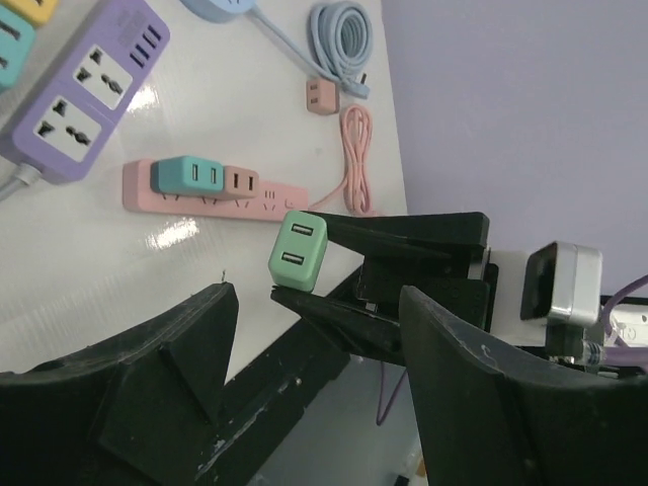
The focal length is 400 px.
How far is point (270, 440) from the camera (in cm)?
50.2
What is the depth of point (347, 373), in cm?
65.6
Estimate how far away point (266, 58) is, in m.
0.472
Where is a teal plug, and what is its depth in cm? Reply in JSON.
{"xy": [300, 245], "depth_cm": 22.8}
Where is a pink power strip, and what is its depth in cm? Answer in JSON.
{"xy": [275, 199], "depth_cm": 45.4}
